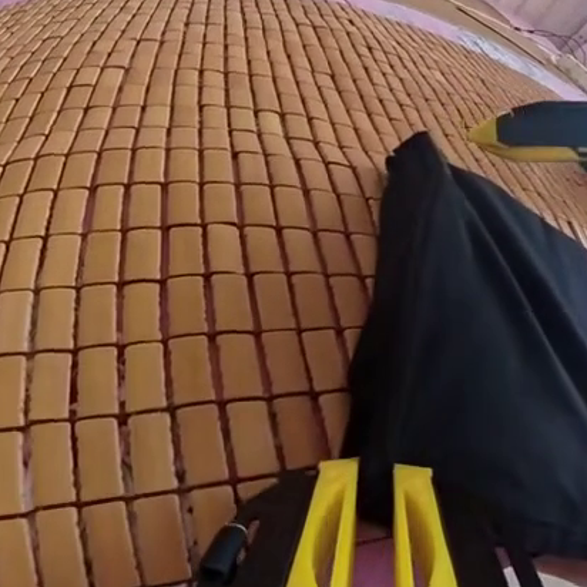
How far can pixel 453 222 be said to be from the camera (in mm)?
256

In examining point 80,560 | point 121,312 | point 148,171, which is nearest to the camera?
point 80,560

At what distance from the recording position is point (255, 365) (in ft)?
0.730

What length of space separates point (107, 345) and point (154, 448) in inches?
2.54

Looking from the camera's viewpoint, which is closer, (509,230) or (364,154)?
(509,230)

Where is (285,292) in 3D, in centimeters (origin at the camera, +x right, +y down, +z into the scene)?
(-0.5, -0.1, 25.7)

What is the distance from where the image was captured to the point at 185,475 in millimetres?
180

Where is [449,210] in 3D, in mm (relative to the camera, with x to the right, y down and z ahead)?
(100, -61, 263)

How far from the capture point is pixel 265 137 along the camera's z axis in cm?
36.2

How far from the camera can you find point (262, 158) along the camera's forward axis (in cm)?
33.6

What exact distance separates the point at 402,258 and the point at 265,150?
0.541ft

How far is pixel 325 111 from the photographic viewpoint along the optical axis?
16.67 inches

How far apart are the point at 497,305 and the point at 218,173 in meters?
0.220

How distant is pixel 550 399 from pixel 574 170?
557mm

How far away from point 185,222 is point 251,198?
5.2cm

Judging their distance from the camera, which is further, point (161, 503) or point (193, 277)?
point (193, 277)

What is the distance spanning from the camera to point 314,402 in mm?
217

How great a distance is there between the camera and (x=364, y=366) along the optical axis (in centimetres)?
22.8

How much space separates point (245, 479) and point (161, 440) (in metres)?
0.047

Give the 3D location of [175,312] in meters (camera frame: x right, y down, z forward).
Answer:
(-0.067, 0.008, 0.233)

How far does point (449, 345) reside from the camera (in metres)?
0.209

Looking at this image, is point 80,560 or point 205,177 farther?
point 205,177

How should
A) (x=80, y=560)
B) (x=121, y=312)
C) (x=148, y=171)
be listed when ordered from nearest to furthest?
(x=80, y=560) < (x=121, y=312) < (x=148, y=171)
